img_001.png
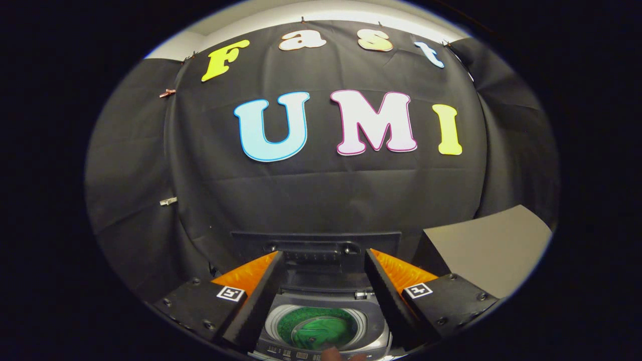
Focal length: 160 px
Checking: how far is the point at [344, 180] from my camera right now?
Somewhere near 66.0 cm.
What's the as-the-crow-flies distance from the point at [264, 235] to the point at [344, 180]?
Around 43.6 cm.
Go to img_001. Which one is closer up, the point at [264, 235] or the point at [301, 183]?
Pretty sure it's the point at [264, 235].
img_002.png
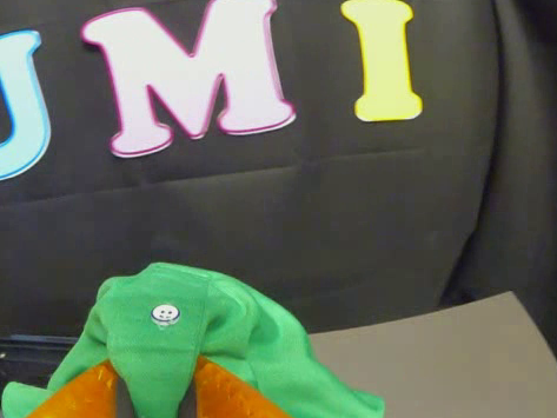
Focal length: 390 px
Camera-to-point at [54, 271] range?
The depth is 74.2 cm.
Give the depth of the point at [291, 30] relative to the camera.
The camera is 67.8 cm from the point at [291, 30].
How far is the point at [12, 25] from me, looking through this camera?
It's about 49.6 cm away.
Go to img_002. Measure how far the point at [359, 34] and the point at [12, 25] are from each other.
My estimate is 68.4 cm.
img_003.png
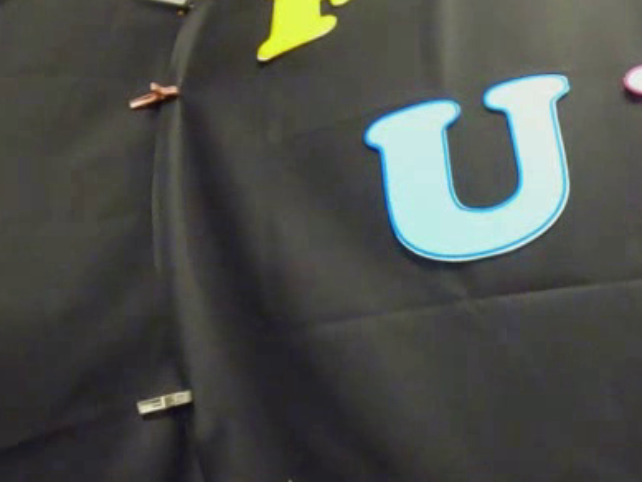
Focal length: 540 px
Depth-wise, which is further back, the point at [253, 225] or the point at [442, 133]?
I'd go with the point at [253, 225].
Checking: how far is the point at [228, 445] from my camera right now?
I'd say 97.4 cm.
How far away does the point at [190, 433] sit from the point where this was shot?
That's 101.0 cm.
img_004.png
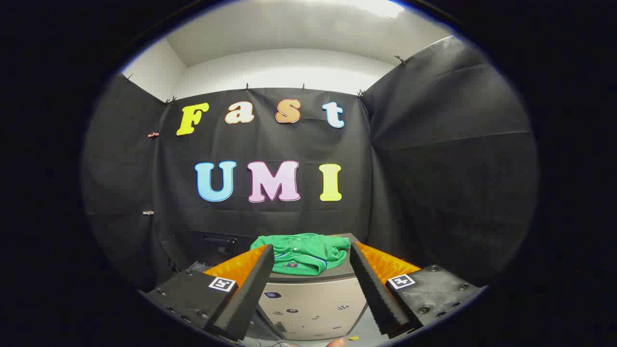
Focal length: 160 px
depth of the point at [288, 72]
112.5 cm.
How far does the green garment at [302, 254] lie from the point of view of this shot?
The green garment at [302, 254] sits about 42.5 cm away.
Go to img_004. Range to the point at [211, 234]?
59.2 cm.
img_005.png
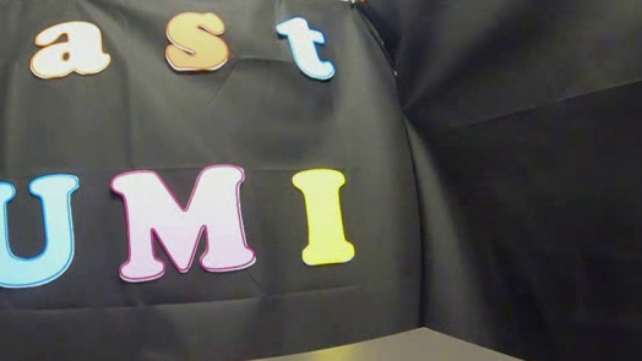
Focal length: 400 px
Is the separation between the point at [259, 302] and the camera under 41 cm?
No.
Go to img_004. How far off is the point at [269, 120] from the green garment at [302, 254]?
Close to 105.2 cm.
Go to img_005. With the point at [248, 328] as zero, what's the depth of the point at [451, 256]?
Approximately 21.4 cm.
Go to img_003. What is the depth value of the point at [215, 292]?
Estimated at 103.9 cm.
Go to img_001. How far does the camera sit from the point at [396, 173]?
Roughly 66.1 cm.
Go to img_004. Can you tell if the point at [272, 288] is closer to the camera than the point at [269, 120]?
Yes.
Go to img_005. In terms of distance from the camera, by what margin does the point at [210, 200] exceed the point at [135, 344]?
20.9 cm.
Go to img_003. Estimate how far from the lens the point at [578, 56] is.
About 75.5 cm from the camera.
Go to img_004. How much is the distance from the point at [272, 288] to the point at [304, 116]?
It comes to 123.2 cm.
